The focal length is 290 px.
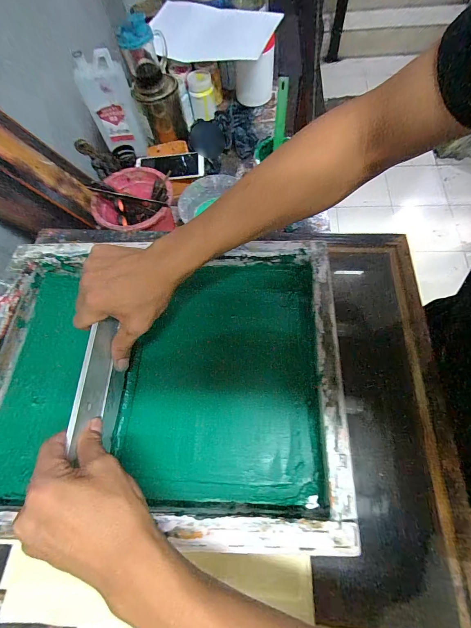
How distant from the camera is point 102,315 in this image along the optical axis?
29.6 cm

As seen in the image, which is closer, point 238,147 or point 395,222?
point 238,147

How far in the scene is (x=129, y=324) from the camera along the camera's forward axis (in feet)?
1.003

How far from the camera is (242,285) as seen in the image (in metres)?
0.424

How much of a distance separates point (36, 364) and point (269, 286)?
0.339 m

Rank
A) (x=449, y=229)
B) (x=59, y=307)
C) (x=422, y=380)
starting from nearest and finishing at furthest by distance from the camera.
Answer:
(x=422, y=380)
(x=59, y=307)
(x=449, y=229)

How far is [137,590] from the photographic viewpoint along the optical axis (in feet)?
0.624

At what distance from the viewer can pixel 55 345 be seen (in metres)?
0.414

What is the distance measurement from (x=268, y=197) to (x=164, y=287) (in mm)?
137

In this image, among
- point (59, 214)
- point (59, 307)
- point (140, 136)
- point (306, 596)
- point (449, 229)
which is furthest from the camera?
point (449, 229)

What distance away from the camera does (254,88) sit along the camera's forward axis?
797 mm

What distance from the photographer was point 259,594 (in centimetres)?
27.8

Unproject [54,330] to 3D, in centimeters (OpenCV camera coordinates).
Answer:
(-26.5, 2.4, 42.2)

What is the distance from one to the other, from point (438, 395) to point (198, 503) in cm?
30.8

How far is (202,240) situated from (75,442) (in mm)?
220

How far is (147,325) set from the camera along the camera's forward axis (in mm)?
311

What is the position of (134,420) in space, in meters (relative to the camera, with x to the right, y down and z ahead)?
(-0.121, 0.128, 0.346)

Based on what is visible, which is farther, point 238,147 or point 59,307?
point 238,147

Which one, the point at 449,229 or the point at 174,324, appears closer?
the point at 174,324

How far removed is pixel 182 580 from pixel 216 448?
0.149 meters

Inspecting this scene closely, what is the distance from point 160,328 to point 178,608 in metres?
0.283

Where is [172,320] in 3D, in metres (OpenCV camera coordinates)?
(-0.089, 0.010, 0.407)

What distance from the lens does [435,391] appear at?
1.166ft
